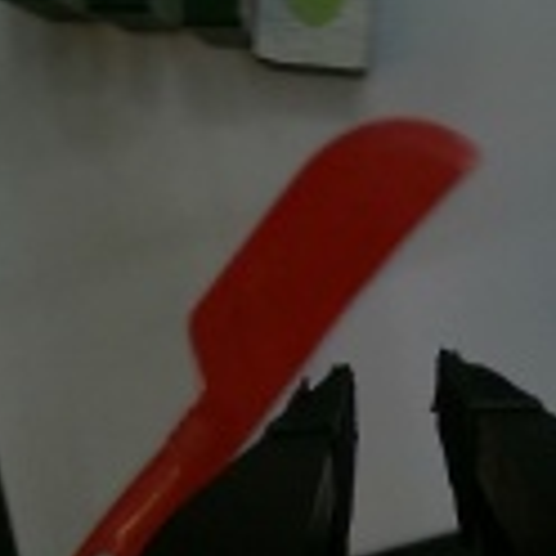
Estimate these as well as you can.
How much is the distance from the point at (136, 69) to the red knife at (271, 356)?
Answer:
8.9cm
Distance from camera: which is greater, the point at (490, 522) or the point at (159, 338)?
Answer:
the point at (159, 338)
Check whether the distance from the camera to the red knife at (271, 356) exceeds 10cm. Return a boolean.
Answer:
true
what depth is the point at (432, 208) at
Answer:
23.8cm
